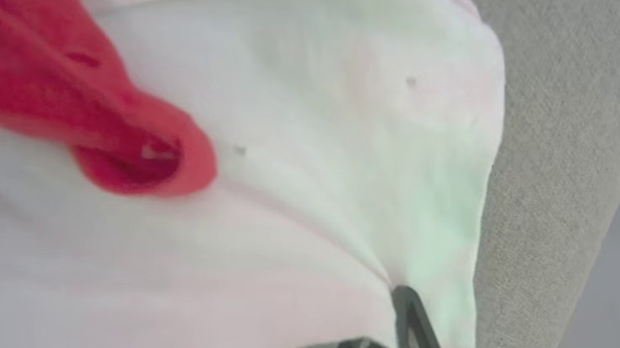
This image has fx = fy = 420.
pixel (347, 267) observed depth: 12.0 centimetres.
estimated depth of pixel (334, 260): 12.0 centimetres.
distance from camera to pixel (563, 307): 17.6 centimetres.
